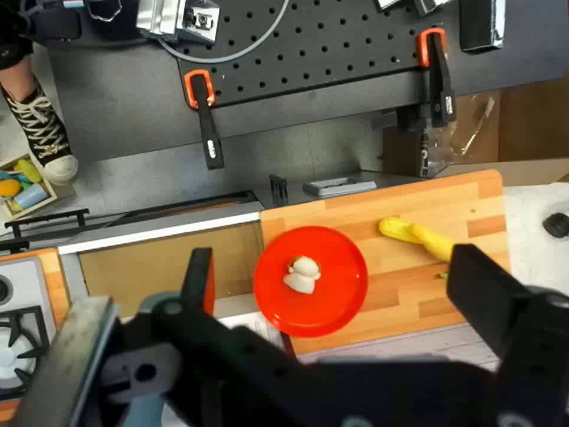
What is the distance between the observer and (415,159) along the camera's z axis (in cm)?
104.5

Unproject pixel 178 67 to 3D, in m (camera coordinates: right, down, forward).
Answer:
(-0.120, -0.164, 0.485)

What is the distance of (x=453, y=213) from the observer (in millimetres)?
740

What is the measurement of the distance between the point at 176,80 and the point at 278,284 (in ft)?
1.206

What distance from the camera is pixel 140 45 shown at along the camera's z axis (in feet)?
1.563

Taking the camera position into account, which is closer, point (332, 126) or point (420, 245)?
point (420, 245)

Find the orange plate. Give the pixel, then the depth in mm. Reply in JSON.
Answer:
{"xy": [336, 299], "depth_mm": 727}

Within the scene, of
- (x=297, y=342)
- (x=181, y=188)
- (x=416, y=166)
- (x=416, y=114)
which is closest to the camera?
(x=416, y=114)

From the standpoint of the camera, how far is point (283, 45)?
0.484 m

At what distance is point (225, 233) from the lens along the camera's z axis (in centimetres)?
79.7

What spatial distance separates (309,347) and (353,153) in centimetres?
74.9

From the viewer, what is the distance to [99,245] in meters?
0.713

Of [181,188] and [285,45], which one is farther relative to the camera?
[181,188]

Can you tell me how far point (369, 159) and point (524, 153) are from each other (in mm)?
412

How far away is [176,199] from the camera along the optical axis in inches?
51.06

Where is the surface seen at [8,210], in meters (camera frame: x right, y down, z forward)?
(-0.710, -0.007, 1.080)

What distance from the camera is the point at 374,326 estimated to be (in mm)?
750

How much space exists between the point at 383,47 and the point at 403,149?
0.664 meters
